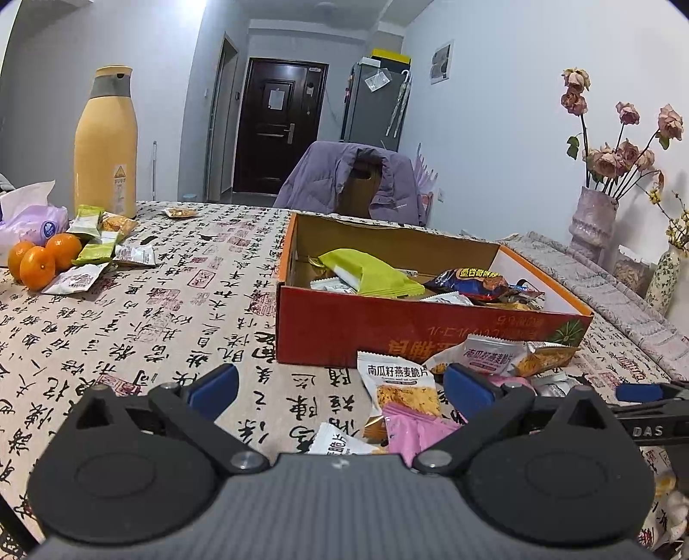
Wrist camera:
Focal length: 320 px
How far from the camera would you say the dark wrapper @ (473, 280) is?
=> Roughly 37.3 cm
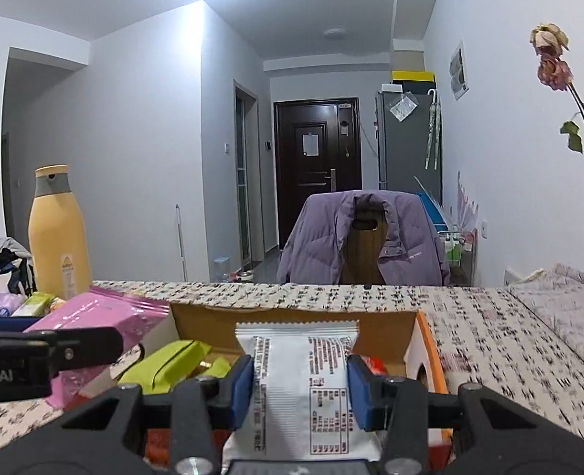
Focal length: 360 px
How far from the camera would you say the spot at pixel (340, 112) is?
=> Roughly 466.9 cm
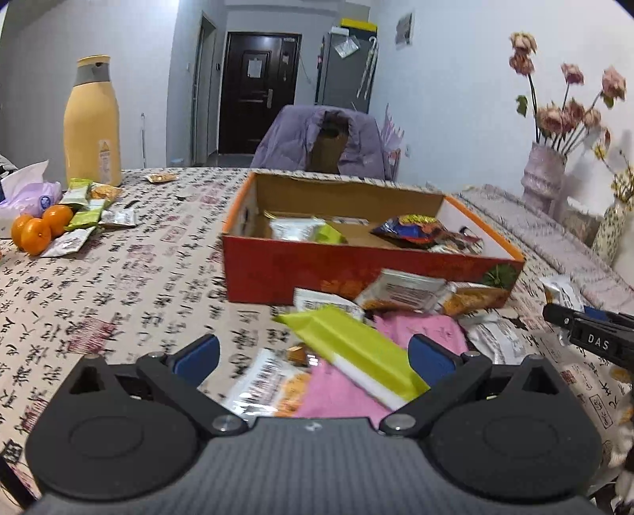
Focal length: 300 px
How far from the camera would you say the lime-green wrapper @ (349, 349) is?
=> Roughly 18.1 cm
